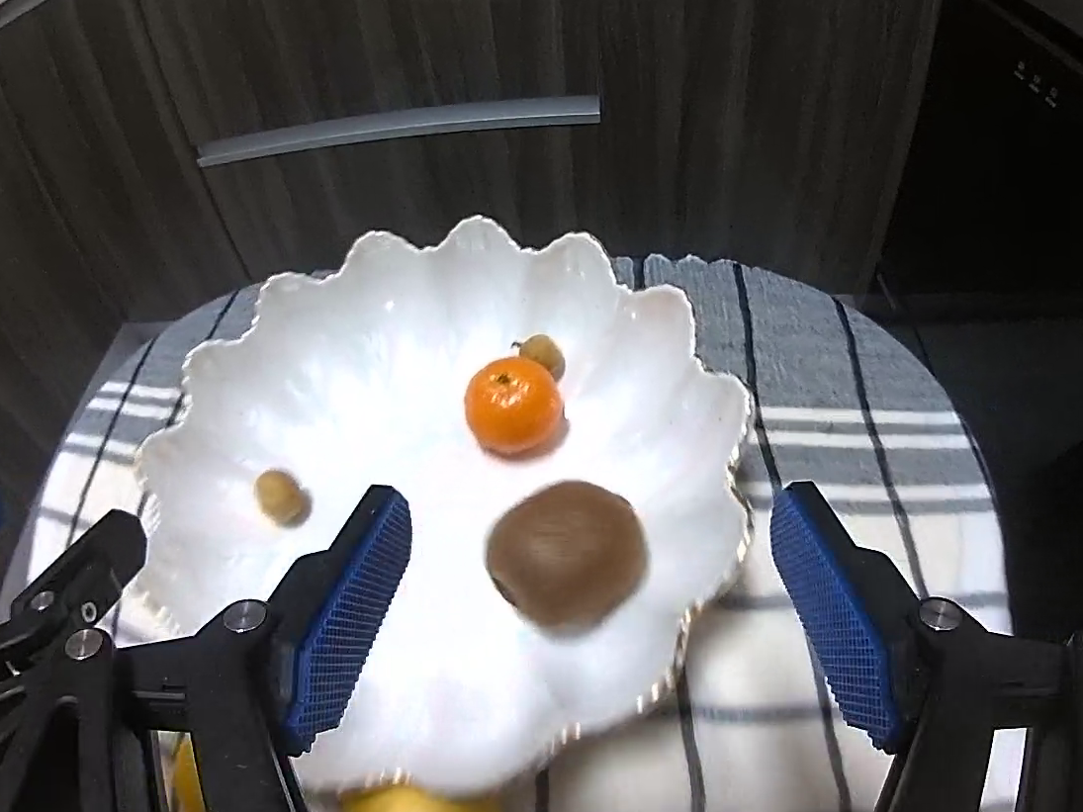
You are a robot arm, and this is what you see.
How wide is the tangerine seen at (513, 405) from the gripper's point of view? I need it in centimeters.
4.8
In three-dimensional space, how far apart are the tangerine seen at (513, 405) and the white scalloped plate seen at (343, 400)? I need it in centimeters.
10.8
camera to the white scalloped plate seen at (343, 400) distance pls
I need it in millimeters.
320
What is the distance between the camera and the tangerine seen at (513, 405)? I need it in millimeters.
283
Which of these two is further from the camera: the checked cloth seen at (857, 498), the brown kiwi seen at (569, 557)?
checked cloth
